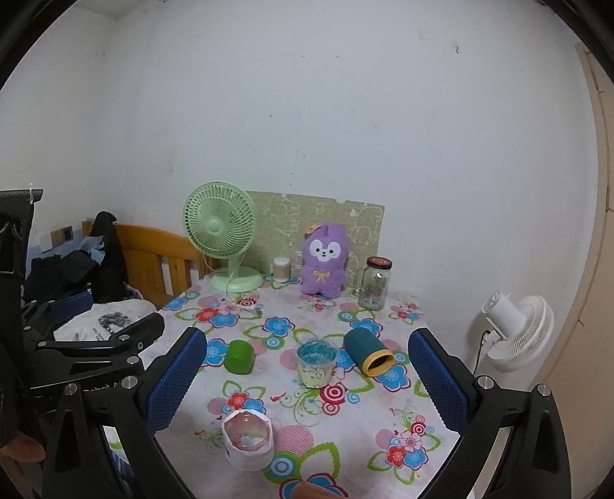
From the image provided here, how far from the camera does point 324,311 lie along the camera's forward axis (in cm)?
64.5

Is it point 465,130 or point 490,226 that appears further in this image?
point 490,226

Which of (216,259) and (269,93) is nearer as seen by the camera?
(269,93)

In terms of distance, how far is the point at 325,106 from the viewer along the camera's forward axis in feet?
2.212

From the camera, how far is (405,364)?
0.449m

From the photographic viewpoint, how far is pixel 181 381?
0.074m

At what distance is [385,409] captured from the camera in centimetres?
33.3

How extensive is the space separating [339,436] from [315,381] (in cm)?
10.8

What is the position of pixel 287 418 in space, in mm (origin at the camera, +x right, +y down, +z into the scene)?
(-30, 266, 315)

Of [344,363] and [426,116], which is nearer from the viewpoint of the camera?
[344,363]

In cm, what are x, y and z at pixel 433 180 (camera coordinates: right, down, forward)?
(40.0, -22.3, 67.6)

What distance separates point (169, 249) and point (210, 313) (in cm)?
44.9

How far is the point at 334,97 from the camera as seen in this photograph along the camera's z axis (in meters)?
0.661

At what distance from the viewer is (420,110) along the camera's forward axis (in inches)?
24.43

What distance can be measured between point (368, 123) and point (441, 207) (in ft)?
1.151

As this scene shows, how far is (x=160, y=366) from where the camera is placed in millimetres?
70

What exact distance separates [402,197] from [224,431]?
73.7cm

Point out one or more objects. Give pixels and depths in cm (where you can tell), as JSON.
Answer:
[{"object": "white cup", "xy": [248, 438], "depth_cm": 26.9}, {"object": "green cup", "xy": [240, 356], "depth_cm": 38.7}, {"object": "clear patterned cup", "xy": [315, 363]}]
